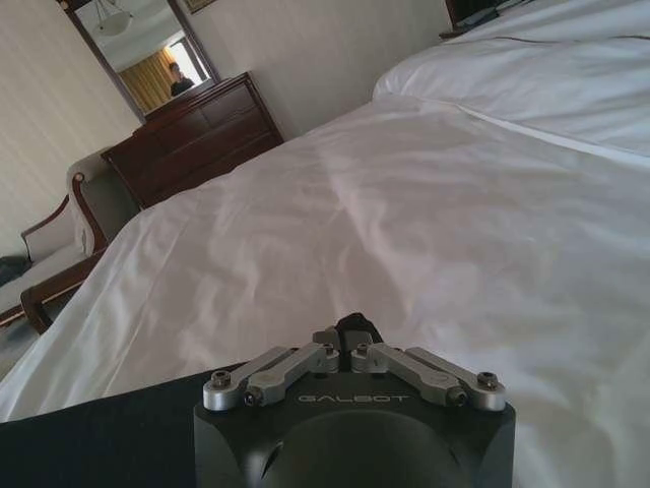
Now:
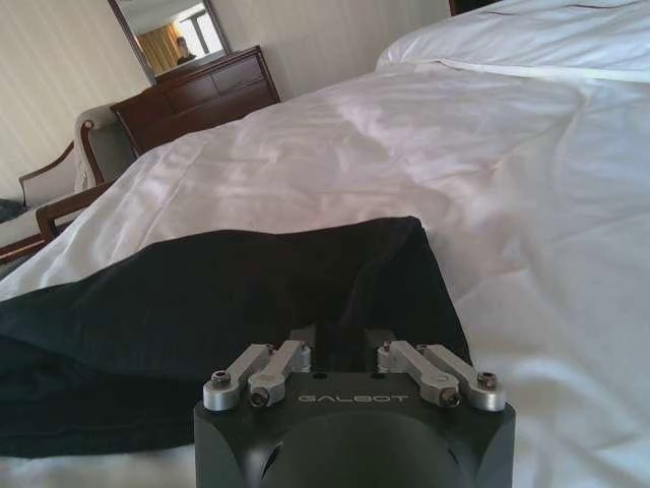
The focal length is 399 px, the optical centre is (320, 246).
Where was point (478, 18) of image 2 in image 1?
[493, 47]
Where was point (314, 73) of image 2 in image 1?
[309, 91]
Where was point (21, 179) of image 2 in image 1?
[23, 234]
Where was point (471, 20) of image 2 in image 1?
[484, 50]
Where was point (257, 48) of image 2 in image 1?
[245, 75]
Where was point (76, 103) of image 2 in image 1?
[69, 151]
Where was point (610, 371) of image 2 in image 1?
out of view
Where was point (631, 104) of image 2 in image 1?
out of view
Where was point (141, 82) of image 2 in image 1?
[131, 123]
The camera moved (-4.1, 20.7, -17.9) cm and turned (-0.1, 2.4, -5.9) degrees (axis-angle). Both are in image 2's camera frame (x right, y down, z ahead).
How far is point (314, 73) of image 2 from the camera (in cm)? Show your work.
Same point in image 1: (309, 91)
Lens distortion: small
Without the rotation = (309, 91) rotated by (0.1, -2.4, 5.9) degrees = (308, 89)
Shift in y = 89 - 73 = 16 px
Pixels from centre = 89 - 246 = -157 px
Depth = (focal length * move down - pixels from centre * move ahead) / shift = (399 * 20.7 - (-157) * (-17.9)) / 16 = (8259.3 - 2810.3) / 16 = 5449 / 16 = 340.6 cm
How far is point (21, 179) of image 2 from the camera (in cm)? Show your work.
Same point in image 1: (23, 234)
Lens distortion: small
Without the rotation = (23, 234) rotated by (0.1, -2.4, 5.9) degrees = (-1, 201)
Shift in x = -1 - 21 = -22 px
Pixels from centre = -1 - 320 = -321 px
Depth = (focal length * move right - pixels from centre * move ahead) / shift = (399 * (-4.1) - (-321) * (-17.9)) / (-22) = (-1635.9 - 5745.9) / (-22) = -7381.8 / (-22) = 335.5 cm
